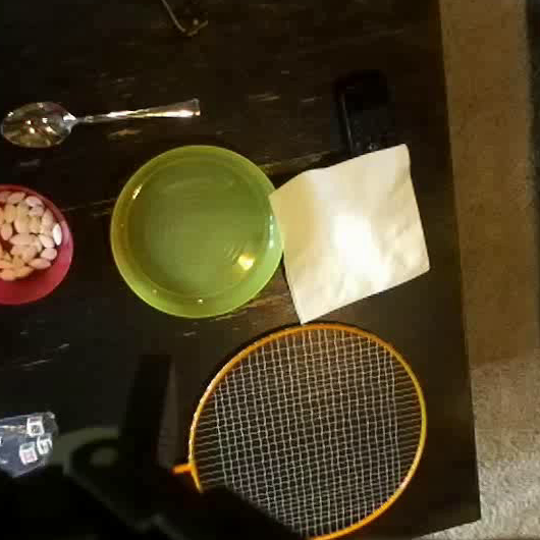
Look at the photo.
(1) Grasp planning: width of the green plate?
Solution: 17.8cm
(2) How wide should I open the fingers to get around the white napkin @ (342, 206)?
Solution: 15.3cm
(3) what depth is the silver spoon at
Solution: 73.9cm
